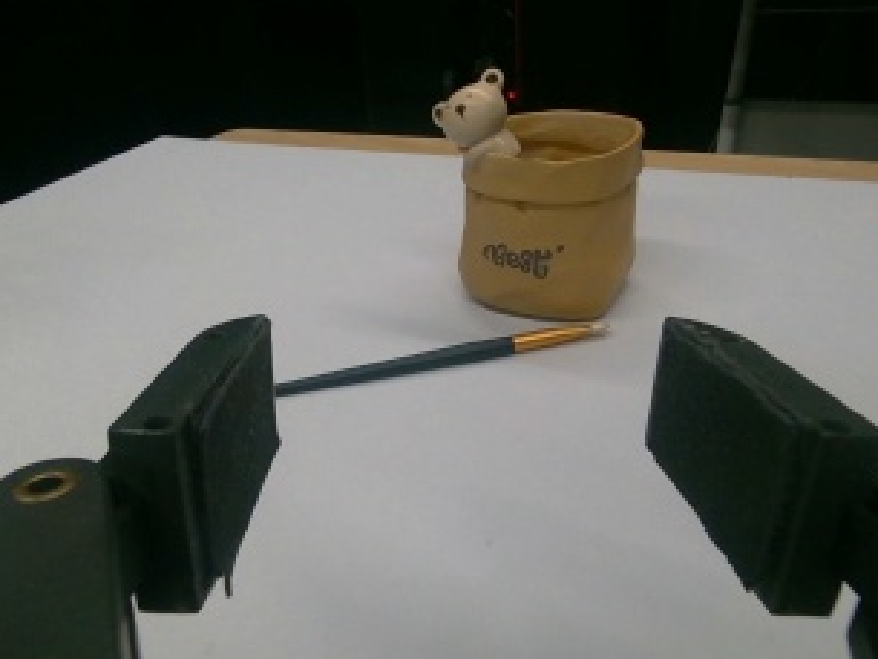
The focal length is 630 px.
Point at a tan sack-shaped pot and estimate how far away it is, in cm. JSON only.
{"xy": [551, 214], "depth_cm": 25.9}
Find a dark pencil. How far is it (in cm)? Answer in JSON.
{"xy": [439, 358], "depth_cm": 27.4}
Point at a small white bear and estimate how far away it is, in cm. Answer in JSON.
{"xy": [473, 113], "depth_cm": 25.7}
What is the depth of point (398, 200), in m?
0.447
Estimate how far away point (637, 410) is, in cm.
23.7
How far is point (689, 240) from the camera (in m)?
0.340
